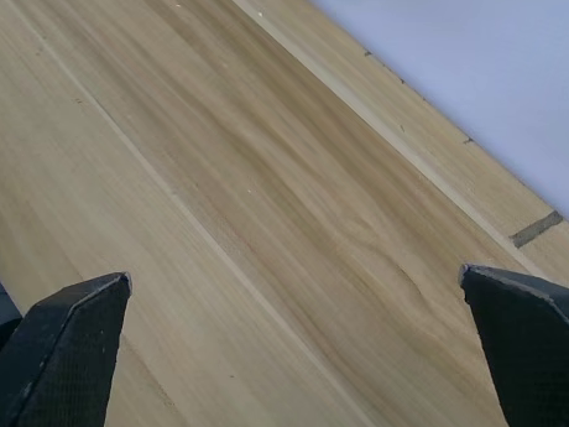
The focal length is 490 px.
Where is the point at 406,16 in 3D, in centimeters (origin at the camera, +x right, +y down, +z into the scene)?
(8.5, -13.7, 34.6)

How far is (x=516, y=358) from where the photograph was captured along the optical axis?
85 millimetres

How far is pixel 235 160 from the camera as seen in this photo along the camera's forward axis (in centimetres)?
30.4

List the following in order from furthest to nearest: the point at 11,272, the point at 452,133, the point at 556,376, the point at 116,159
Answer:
the point at 452,133 > the point at 116,159 > the point at 11,272 > the point at 556,376

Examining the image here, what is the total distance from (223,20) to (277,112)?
0.097 m

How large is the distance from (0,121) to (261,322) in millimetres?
201

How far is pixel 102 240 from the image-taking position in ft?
0.854

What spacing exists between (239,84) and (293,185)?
0.088 m

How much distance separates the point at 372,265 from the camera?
28.4cm

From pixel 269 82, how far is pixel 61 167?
0.498 ft

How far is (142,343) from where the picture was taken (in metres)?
0.236

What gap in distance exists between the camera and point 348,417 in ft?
0.776

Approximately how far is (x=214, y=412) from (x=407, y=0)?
291mm

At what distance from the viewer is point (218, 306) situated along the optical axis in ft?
0.832

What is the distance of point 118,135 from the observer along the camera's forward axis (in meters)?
0.298

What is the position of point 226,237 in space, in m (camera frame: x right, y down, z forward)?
(-0.033, 0.014, 0.276)

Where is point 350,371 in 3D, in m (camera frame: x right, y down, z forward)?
(0.034, 0.082, 0.249)

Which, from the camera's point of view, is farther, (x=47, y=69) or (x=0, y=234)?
(x=47, y=69)

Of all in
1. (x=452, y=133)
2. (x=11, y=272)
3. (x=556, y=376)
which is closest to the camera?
(x=556, y=376)

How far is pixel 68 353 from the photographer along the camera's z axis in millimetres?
69

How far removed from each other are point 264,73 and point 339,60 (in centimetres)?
6.2

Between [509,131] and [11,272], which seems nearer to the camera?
[11,272]
